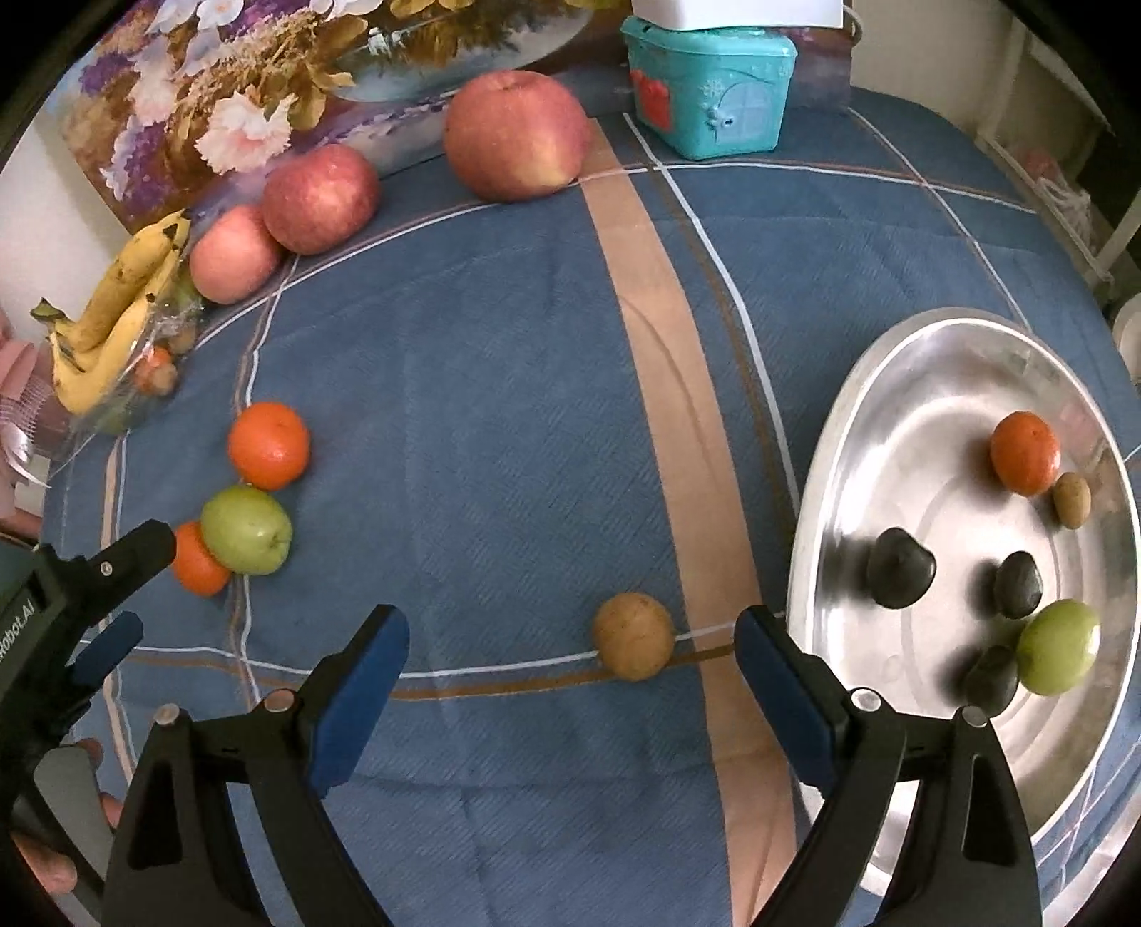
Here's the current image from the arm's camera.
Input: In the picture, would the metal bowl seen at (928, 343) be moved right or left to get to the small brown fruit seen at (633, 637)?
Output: left
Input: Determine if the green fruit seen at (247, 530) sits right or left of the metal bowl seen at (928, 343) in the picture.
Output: left
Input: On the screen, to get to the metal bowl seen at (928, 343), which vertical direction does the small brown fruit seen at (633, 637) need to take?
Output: up
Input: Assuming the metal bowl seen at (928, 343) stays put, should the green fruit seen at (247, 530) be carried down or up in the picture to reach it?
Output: up
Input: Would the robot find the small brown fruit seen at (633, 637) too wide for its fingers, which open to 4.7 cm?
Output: no
